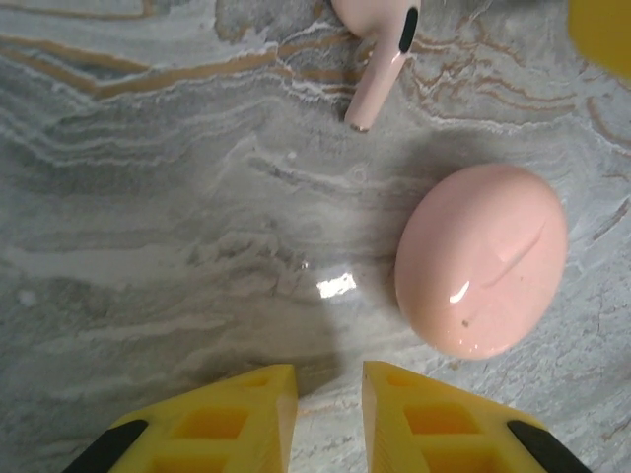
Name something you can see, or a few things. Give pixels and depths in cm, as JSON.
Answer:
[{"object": "shut pink charging case", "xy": [481, 259], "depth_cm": 8.6}]

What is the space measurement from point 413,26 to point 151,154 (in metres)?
0.05

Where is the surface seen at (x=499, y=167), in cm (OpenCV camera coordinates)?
(4.3, -1.7, 9.1)

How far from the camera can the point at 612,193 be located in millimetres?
139

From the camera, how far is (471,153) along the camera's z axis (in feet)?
0.34

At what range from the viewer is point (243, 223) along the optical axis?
0.08 metres

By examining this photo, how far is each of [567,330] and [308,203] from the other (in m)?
0.12

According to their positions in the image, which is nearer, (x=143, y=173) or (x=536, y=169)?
(x=143, y=173)

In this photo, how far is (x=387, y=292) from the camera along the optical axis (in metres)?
0.10

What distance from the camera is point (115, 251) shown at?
0.07 meters

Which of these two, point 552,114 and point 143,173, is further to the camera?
point 552,114

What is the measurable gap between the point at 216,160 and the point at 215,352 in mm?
40

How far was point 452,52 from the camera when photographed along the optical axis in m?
0.09

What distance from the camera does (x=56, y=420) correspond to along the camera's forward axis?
71 millimetres

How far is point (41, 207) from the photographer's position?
62mm

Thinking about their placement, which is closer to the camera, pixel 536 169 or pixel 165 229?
pixel 165 229

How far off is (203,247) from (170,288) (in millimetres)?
10

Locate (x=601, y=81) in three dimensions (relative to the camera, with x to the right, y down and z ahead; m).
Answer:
(0.090, -0.050, 0.122)
